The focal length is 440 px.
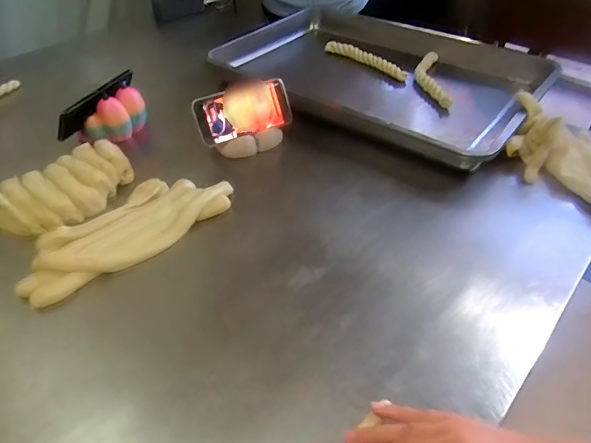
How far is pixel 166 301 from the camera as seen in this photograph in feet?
1.645

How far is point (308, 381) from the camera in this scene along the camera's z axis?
0.416 m

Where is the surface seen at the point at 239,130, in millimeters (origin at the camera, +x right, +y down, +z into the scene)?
(-91, -148, 715)

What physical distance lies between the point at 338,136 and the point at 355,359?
1.398 ft

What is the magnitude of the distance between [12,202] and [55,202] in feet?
0.179

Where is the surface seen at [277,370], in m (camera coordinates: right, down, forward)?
(-0.017, 0.144, 0.426)

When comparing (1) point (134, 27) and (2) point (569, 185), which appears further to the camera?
(1) point (134, 27)

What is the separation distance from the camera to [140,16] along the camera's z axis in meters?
1.691

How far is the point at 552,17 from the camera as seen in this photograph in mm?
1030

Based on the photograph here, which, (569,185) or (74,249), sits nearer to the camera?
(74,249)

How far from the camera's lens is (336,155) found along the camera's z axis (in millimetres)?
708

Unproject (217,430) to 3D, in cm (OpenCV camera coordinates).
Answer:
(-6.9, 18.4, 38.6)

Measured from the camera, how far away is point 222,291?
513 millimetres

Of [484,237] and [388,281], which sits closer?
[388,281]

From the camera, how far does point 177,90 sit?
51.14 inches

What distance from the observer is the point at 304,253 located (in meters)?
0.547

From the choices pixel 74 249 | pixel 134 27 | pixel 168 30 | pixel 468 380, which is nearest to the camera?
pixel 468 380

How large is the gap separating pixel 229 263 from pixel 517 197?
428 mm

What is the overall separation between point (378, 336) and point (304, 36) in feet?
2.734

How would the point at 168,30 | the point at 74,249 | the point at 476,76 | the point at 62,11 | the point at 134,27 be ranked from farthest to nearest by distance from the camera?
the point at 134,27
the point at 62,11
the point at 168,30
the point at 476,76
the point at 74,249

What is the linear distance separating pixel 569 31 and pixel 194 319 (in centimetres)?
107.8

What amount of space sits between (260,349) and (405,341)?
0.156 meters

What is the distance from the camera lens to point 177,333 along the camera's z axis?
0.470 metres
